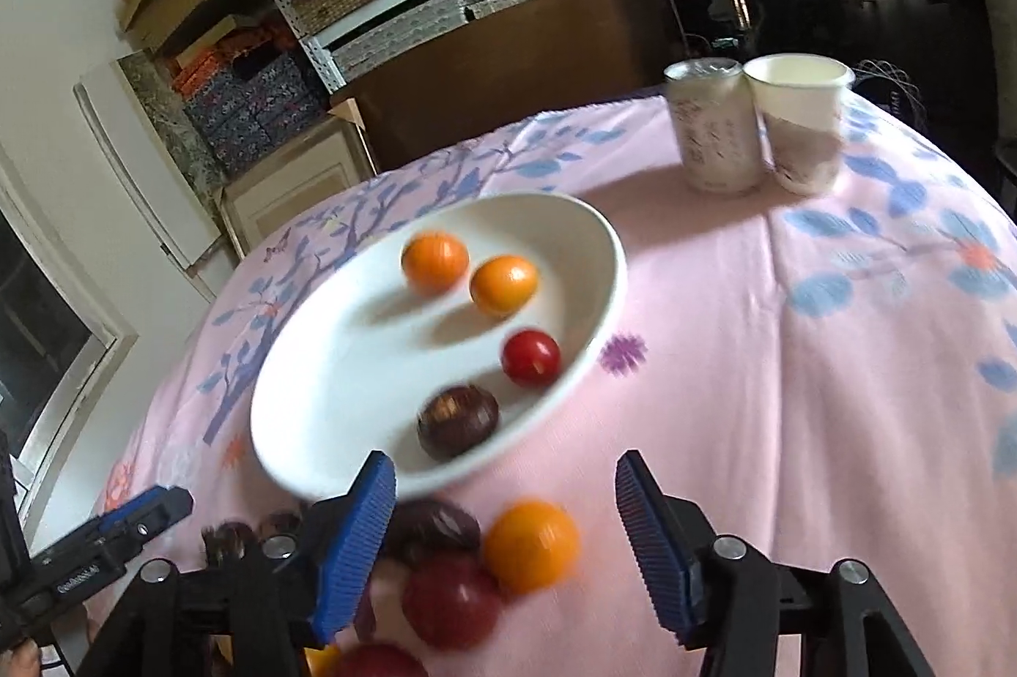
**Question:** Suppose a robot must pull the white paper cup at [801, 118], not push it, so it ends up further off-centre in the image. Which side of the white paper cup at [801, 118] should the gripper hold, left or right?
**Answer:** Right

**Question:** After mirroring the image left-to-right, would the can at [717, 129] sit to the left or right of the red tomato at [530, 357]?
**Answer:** Left

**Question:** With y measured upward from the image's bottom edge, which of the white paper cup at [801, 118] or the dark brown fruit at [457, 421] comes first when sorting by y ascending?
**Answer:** The dark brown fruit

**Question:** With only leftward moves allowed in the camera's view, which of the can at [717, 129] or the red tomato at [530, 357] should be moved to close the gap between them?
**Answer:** The can

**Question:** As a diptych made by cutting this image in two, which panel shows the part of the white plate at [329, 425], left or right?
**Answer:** Left

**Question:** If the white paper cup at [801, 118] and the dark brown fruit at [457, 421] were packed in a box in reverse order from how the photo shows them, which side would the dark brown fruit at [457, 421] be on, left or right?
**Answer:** Right

